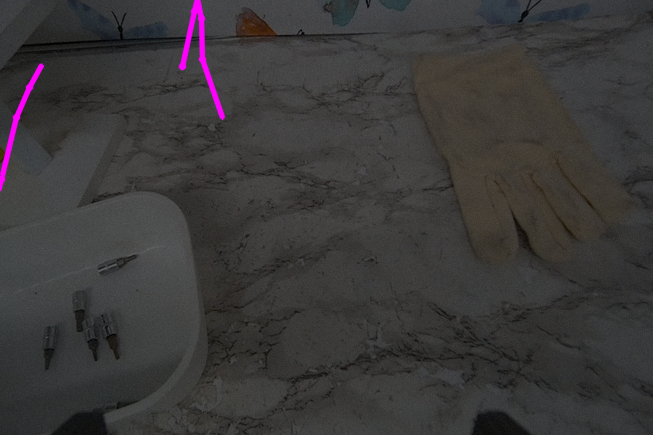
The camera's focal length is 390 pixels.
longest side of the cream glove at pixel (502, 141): 241 mm.
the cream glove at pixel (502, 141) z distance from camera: 375 mm.
